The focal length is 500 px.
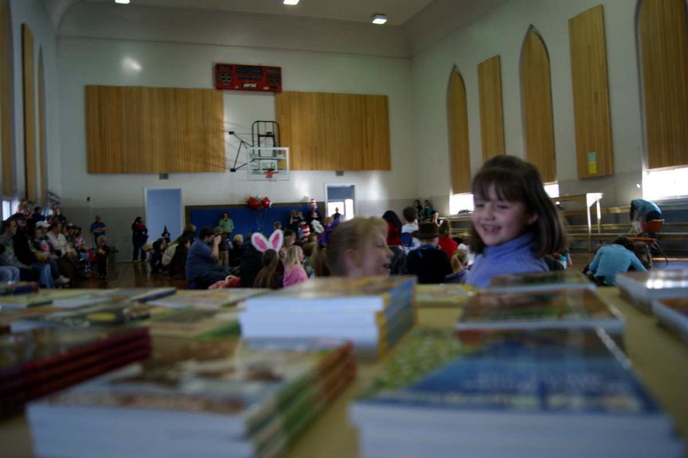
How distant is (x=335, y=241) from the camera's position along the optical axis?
83.4 inches

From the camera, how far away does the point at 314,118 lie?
14484 millimetres

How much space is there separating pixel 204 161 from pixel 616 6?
10.2 metres

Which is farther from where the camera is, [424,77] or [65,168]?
[424,77]

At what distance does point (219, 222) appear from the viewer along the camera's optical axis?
13516 millimetres

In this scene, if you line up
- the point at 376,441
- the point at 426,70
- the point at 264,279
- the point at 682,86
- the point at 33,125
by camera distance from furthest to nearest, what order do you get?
the point at 426,70 > the point at 33,125 > the point at 682,86 > the point at 264,279 > the point at 376,441

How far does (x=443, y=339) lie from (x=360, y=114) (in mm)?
14767

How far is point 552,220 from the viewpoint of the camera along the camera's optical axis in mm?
1776

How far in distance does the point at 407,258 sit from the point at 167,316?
3.17m

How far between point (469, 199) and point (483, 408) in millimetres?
14065

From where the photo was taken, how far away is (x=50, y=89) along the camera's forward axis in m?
12.3

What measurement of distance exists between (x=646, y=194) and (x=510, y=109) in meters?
4.04

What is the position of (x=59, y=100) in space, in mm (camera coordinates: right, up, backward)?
(-7263, 3291, -12648)

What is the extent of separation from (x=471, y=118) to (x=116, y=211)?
31.8ft

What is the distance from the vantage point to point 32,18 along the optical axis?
10047mm

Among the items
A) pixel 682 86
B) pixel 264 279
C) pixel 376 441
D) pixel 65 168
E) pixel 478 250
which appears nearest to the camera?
pixel 376 441

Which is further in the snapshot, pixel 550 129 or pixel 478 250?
pixel 550 129

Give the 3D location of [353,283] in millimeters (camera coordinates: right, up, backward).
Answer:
(19, -111, -1006)

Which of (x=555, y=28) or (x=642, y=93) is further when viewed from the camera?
(x=555, y=28)

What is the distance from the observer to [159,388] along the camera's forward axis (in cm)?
51

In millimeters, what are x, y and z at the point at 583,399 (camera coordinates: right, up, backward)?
(201, -142, -415)

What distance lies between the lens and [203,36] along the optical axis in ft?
44.7

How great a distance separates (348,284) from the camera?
39.4 inches
